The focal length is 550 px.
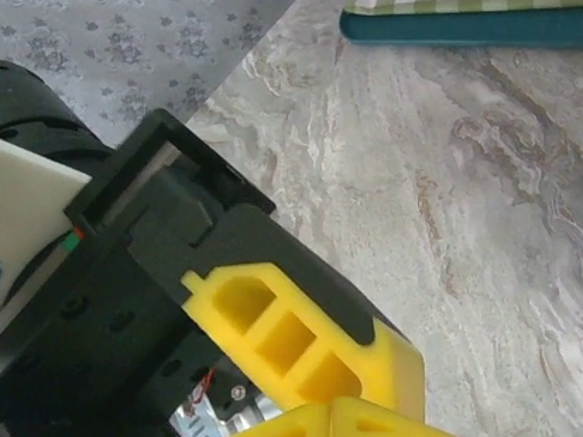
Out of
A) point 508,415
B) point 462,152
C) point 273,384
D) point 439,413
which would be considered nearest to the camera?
point 273,384

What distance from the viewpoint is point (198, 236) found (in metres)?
0.117

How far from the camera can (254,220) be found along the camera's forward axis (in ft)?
0.380

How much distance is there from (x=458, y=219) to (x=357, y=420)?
40.5cm

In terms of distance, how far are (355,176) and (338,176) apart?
0.020m

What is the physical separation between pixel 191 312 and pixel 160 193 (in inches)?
1.09

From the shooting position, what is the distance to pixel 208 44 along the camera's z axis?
0.730m

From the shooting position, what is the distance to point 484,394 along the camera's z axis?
405mm

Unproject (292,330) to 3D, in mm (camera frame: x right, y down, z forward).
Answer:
(0, 23, 111)

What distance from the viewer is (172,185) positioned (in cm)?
12.3

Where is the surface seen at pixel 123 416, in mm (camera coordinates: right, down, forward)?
(-48, 57, 160)

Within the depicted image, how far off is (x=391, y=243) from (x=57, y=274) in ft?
1.282

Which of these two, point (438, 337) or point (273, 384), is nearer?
point (273, 384)

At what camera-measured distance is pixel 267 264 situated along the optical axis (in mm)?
113

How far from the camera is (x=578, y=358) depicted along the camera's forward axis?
0.377 m

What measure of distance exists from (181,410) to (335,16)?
463mm

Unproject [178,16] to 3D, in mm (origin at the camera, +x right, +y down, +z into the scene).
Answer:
(-138, -250, 686)

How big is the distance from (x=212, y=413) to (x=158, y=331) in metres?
0.422

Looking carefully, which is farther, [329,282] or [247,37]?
[247,37]

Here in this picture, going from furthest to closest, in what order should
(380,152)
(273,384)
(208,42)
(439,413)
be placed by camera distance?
1. (208,42)
2. (380,152)
3. (439,413)
4. (273,384)

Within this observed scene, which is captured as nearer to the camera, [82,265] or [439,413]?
[82,265]

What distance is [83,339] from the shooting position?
13.5 cm

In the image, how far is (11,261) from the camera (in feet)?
0.454
